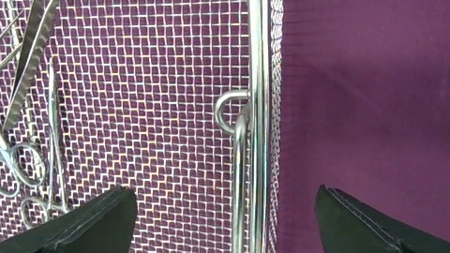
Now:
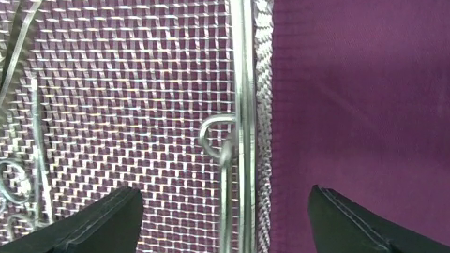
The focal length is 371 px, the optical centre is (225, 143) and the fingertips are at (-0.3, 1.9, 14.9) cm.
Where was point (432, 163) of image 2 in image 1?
[435, 146]
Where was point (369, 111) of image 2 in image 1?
[375, 95]
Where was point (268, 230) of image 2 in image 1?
[276, 211]
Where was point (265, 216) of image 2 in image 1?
[275, 196]
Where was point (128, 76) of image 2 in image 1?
[142, 61]
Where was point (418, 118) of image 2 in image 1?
[421, 102]
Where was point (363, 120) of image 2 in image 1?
[368, 104]
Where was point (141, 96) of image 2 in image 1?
[154, 81]
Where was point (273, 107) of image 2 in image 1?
[282, 91]
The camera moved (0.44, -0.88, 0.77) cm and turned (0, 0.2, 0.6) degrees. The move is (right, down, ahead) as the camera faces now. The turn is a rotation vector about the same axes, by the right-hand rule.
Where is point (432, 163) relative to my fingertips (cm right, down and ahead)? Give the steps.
Same point in image 1: (435, 146)
Lens distortion: small
Corrected for the turn = (435, 146) rotated by (0, -0.2, -0.6) degrees = (433, 144)
Disparity in y = 144 - 163 = -19 px
Pixels from centre = 144 - 143 = 1 px
Depth = (focal length * move down - pixels from centre * move ahead) / disparity = (371 * (-0.88) - 1 * 0.77) / (-19) = (-326.48 - 0.77) / (-19) = -327.25 / (-19) = 17.2 cm
Right of the camera = (x - centre x) * depth / focal length = (432 - 225) * 17.2 / 371 = 9.6 cm
Down from the camera = (y - centre y) * depth / focal length = (163 - 143) * 17.2 / 371 = 0.9 cm
Offset = (right, down, depth) - fingertips = (9.6, 0.9, 17.2) - (-0.3, 1.9, 14.9) = (9.9, -1.0, 2.3) cm
Would the fingertips close on that exact spot? no
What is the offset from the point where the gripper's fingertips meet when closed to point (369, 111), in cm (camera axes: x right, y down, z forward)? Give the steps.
Same point in image 1: (375, 95)
Lens distortion: small
Corrected for the turn = (375, 95) rotated by (0, -0.2, -0.6) degrees = (373, 94)
Disparity in y = 94 - 111 = -17 px
Pixels from centre = 94 - 143 = -49 px
Depth = (focal length * move down - pixels from centre * move ahead) / disparity = (371 * (-0.88) - (-49) * 0.77) / (-17) = (-326.48 - (-37.73)) / (-17) = -288.75 / (-17) = 17.0 cm
Right of the camera = (x - centre x) * depth / focal length = (369 - 225) * 17.0 / 371 = 6.6 cm
Down from the camera = (y - centre y) * depth / focal length = (111 - 143) * 17.0 / 371 = -1.5 cm
Offset = (right, down, depth) - fingertips = (6.6, -1.5, 17.0) - (-0.3, 1.9, 14.9) = (6.9, -3.4, 2.1) cm
Would the fingertips close on that exact spot? no
